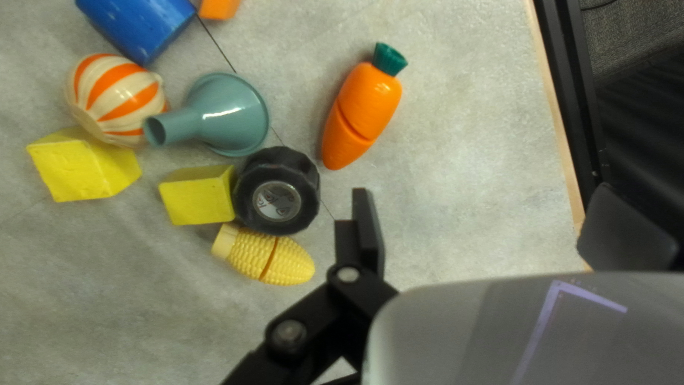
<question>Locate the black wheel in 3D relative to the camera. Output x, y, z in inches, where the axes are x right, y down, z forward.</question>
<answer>(-1.6, -0.1, 9.6)</answer>
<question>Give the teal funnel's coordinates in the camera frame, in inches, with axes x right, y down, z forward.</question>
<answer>(-2.6, -1.8, 8.6)</answer>
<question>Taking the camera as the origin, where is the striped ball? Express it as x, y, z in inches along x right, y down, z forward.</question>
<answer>(-4.4, -1.9, 7.6)</answer>
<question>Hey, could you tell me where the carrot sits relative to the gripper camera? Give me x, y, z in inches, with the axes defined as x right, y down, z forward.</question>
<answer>(0.5, -1.9, 8.5)</answer>
